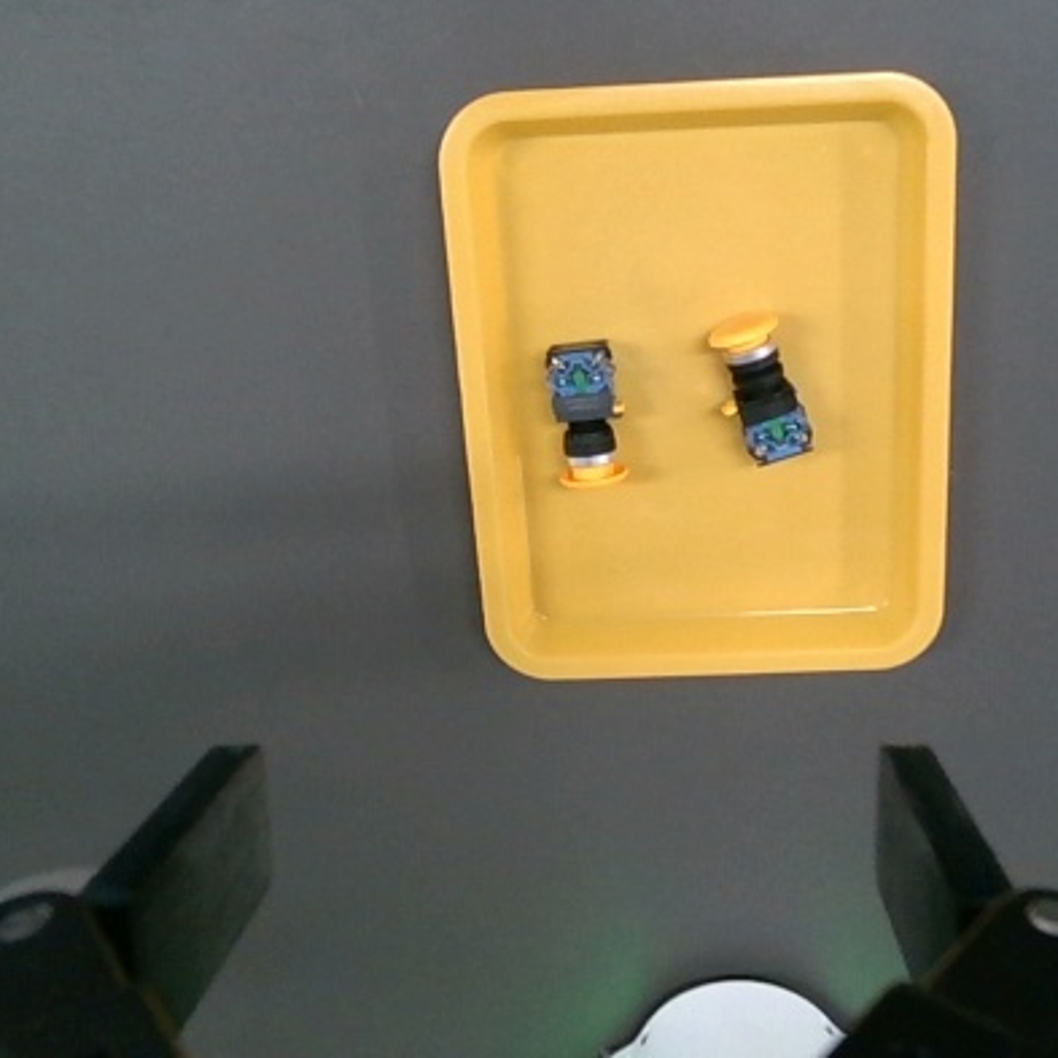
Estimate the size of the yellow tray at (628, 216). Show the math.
Physical size ≈ 33.2 cm
Opposite edges: (694, 85), (723, 671)
Size in the image = √((723 − 694)² + (671 − 85)²) = 587 px
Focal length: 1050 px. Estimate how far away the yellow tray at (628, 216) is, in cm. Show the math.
Distance = focal length × physical size / size in the image = 1050 × 33.2 / 587 = 59.4 cm
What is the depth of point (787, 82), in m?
0.524
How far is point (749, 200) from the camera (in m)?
0.566
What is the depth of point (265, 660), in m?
0.659
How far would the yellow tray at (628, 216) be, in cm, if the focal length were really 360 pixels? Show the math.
Distance = focal length × physical size / size in the image = 360 × 33.2 / 587 = 20.4 cm
